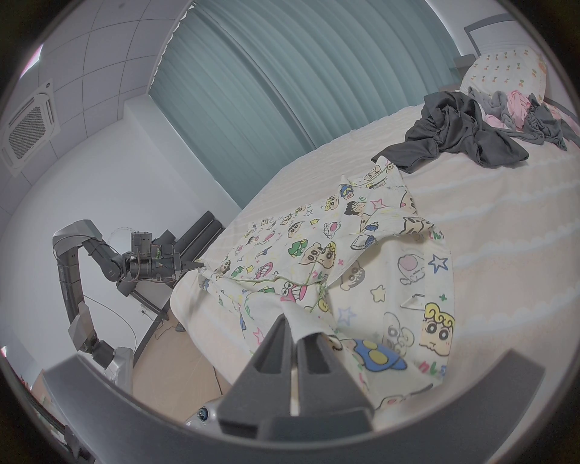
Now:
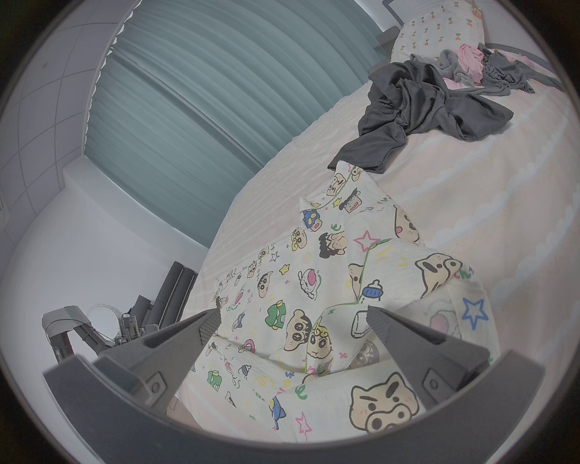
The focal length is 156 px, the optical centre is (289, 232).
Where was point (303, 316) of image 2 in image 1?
[319, 247]
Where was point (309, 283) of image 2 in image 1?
[330, 230]
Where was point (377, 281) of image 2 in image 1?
[376, 222]
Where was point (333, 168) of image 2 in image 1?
[374, 160]
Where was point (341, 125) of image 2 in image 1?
[396, 130]
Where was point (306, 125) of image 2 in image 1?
[366, 122]
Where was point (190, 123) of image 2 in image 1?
[259, 91]
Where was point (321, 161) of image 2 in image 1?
[369, 155]
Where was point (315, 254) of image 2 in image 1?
[341, 213]
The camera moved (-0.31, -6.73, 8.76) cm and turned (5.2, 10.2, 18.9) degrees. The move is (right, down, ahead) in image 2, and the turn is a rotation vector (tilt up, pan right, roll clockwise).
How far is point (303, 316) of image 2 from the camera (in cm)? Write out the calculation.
Match in image 1: (319, 247)
Lens distortion: too large to triangulate
Depth by eye: about 18.3 cm
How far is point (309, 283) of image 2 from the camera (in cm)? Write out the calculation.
Match in image 1: (330, 230)
Lens distortion: small
With the camera's turn undone = (330, 230) rotated by (-5.2, -10.2, -18.9) degrees = (301, 235)
Disparity in y = 235 - 283 = -48 px
Pixels from centre = 235 - 232 = 3 px
Depth = (focal length * move down - pixels from centre * move ahead) / disparity = (156 * (-6.73) - 3 * 8.76) / (-48) = (-1049.88 - 26.28) / (-48) = -1076.16 / (-48) = 22.4 cm
